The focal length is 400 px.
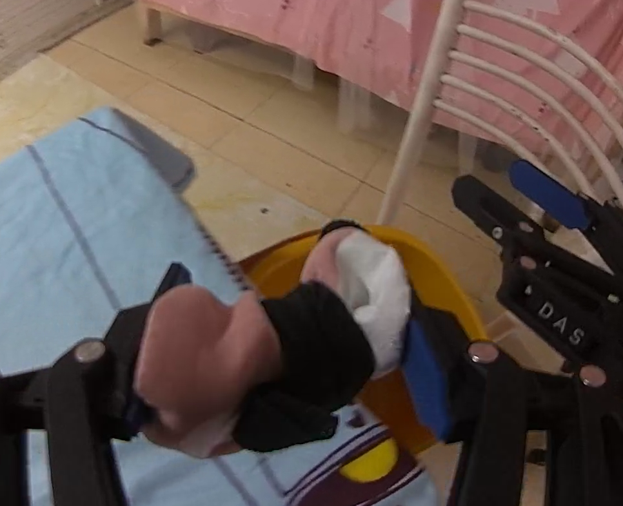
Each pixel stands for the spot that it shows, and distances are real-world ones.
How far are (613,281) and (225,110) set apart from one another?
4.813ft

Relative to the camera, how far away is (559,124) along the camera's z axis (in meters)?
0.93

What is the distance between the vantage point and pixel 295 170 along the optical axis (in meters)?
1.29

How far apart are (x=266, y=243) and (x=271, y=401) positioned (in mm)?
1071

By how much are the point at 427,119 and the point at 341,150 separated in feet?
2.83

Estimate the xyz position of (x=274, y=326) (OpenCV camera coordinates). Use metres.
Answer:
(-0.008, 0.017, 0.092)

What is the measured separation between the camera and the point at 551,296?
0.13 m

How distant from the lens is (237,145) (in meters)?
1.33

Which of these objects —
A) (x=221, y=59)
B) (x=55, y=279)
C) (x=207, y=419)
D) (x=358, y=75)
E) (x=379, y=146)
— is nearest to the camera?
(x=207, y=419)

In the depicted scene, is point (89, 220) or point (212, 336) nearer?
point (212, 336)

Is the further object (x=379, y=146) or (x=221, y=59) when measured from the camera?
(x=221, y=59)

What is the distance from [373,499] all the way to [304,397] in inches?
5.37

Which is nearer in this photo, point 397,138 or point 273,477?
point 273,477

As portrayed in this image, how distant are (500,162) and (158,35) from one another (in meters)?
1.64

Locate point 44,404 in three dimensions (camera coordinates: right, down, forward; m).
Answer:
(-0.054, 0.034, 0.065)

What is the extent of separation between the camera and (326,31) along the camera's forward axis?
3.708ft

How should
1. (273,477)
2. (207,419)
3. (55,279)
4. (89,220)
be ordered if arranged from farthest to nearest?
(89,220)
(55,279)
(273,477)
(207,419)

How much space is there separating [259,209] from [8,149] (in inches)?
42.68

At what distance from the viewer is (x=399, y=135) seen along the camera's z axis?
1378mm

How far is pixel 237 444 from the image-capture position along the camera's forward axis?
90mm

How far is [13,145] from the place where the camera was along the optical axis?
123.3cm

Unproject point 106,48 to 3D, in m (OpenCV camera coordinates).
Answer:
(-1.034, -0.991, 1.602)

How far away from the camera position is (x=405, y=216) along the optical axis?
48.37 inches
